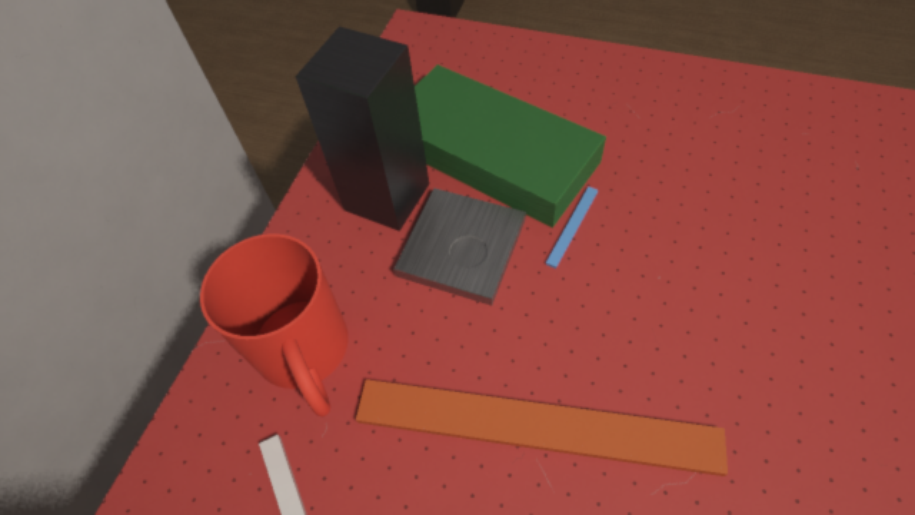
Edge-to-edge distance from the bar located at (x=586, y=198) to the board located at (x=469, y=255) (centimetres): 2.8 cm
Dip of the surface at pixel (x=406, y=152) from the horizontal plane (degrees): 90°
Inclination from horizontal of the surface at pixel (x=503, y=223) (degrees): 0°
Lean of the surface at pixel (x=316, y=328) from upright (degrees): 1°
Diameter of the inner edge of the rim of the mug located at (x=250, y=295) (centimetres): 7.2 cm
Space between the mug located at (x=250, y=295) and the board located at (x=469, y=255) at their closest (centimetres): 5.2 cm
